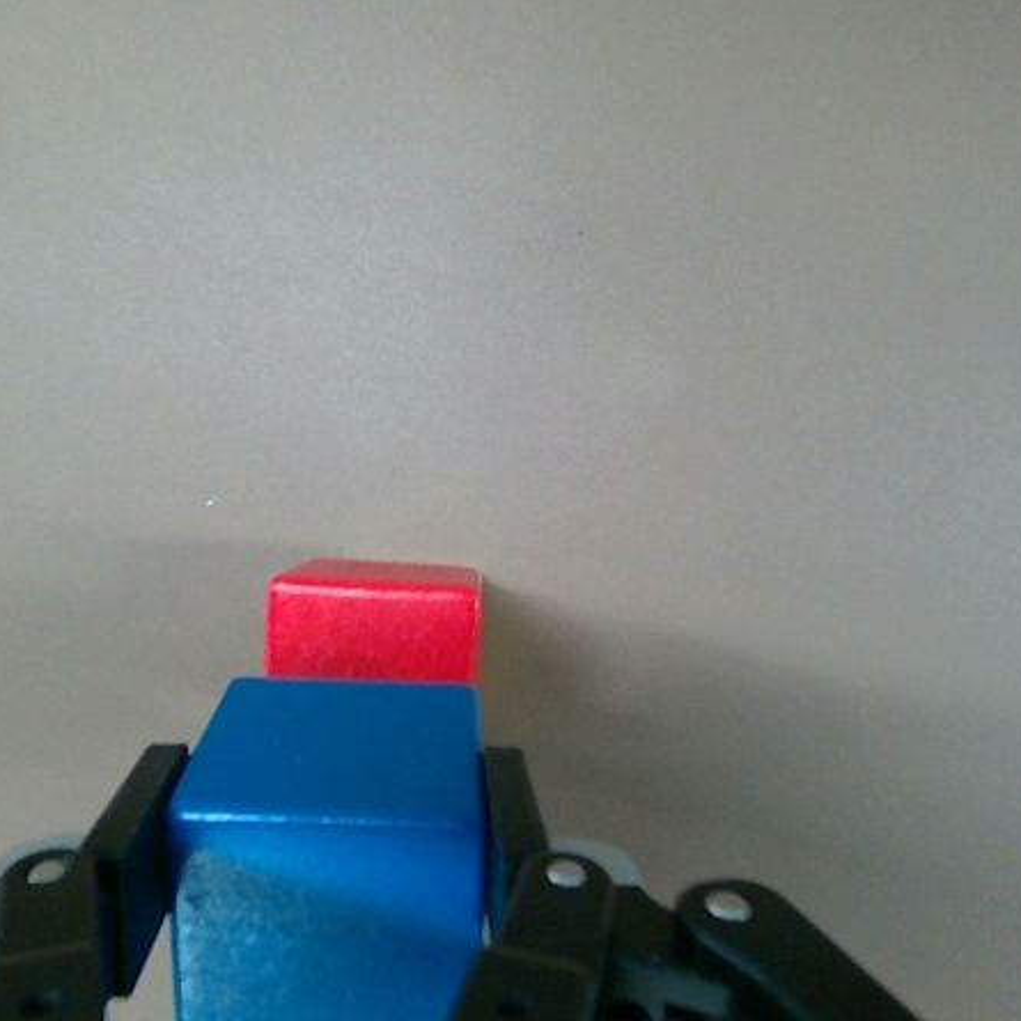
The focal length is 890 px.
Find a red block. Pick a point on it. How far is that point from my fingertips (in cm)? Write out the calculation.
Where the fingertips would meet: at (339, 797), depth ≈ 16.4 cm
Red block: at (377, 620), depth ≈ 20.0 cm
Forward = object depth - fingertip depth = 20.0 - 16.4 = 3.6 cm
Right of the fingertips ≈ 0.6 cm
Down from the fingertips ≈ -2.7 cm
Distance = √(forward² + right² + down²) = √(3.6² + 0.6² + (-2.7)²) = 4.5 cm
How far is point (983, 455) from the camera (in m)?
0.28
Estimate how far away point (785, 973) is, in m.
0.10
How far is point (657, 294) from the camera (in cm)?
28.9
